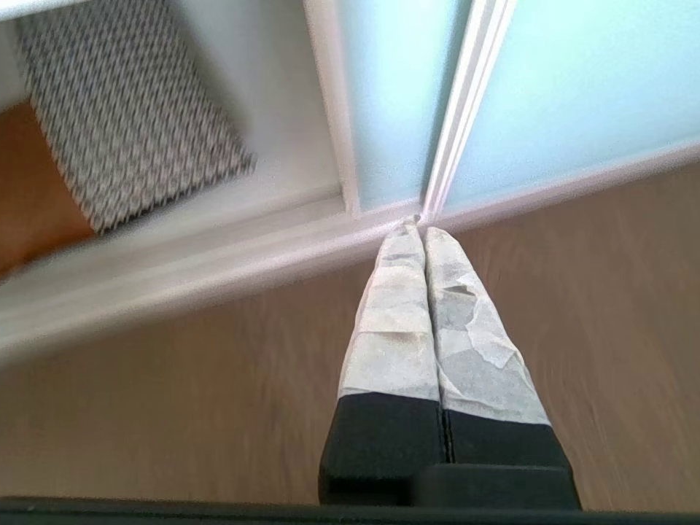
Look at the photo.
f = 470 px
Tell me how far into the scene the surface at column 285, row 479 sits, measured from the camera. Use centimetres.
roughly 73.6 centimetres
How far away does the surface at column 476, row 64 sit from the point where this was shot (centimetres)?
roughly 41.1 centimetres
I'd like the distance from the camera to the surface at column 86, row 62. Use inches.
roughly 27.7 inches
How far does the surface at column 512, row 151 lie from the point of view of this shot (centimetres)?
roughly 61.1 centimetres
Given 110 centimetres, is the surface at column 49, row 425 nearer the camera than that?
yes
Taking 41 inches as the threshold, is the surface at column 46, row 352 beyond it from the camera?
no
